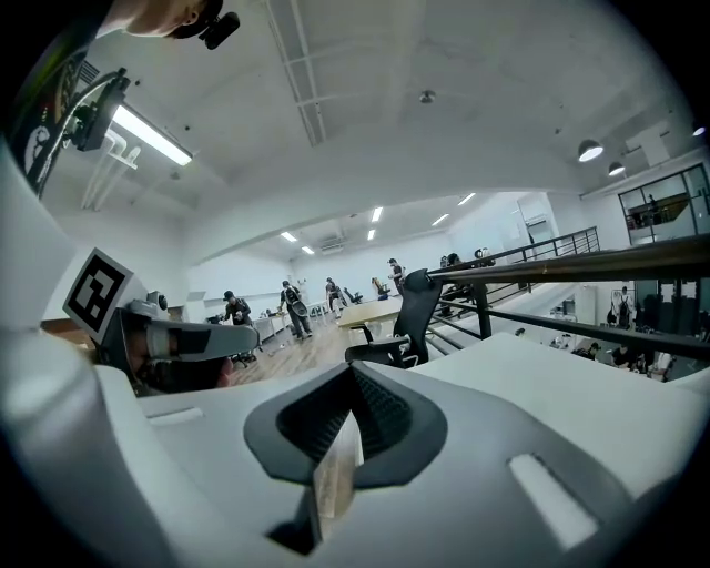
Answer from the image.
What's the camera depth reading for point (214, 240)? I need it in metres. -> 2.3 m
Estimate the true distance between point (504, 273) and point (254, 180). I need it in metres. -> 3.3 m
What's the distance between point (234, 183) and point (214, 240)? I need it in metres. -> 1.0 m
